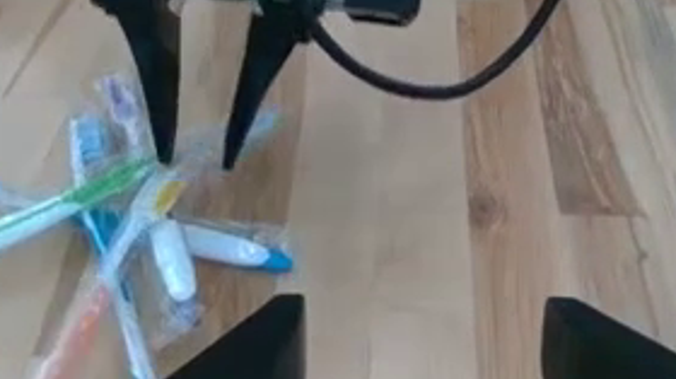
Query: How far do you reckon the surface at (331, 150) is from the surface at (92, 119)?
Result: Roughly 0.127 metres in a straight line.
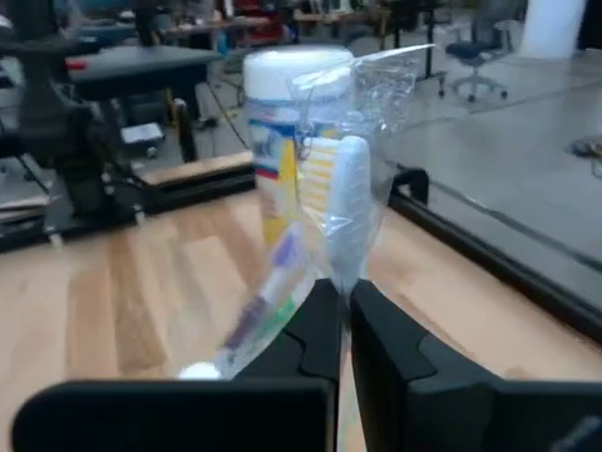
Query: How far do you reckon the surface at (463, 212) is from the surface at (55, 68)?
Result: Roughly 2.207 metres in a straight line.
